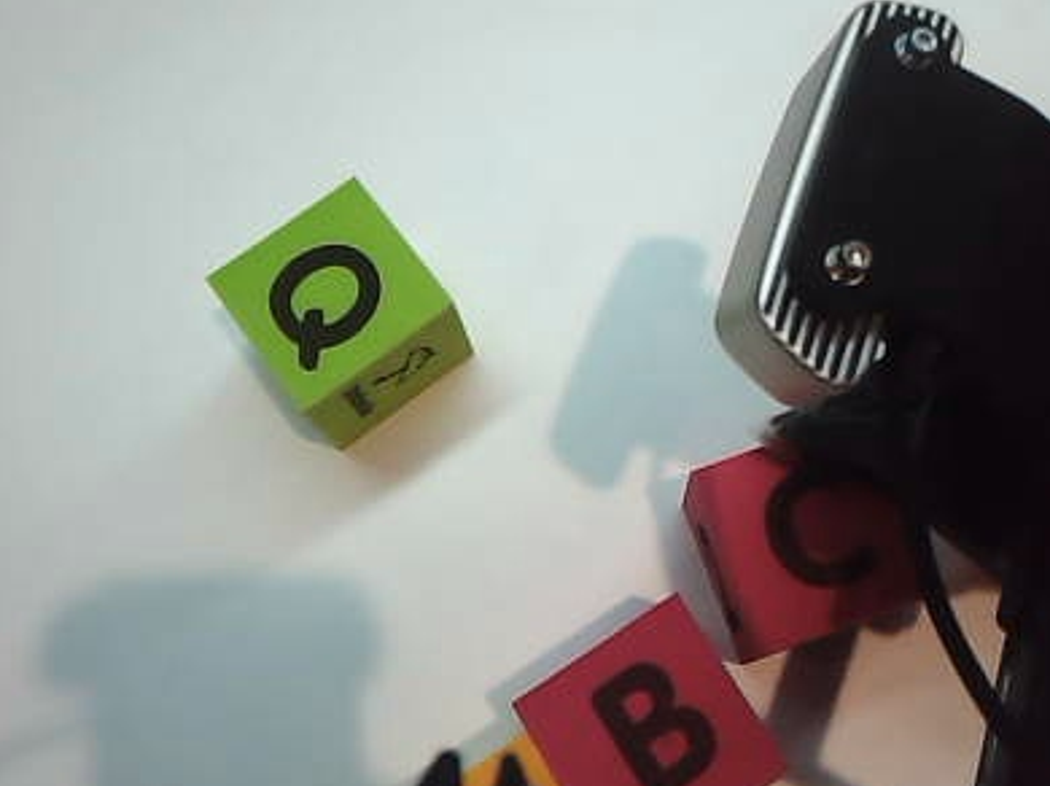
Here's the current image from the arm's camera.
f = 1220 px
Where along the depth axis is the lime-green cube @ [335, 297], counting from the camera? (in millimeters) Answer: 344 mm
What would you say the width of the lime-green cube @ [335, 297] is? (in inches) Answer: 2.0 in
